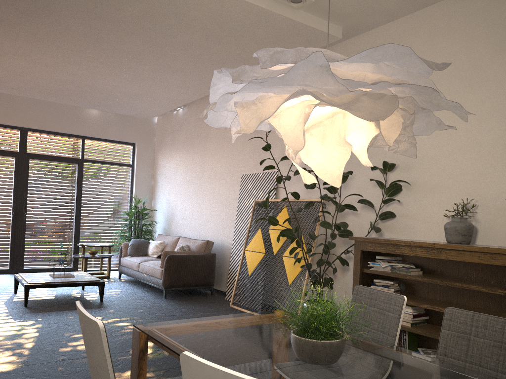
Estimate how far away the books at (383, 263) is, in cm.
448.0
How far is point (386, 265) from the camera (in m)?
4.467
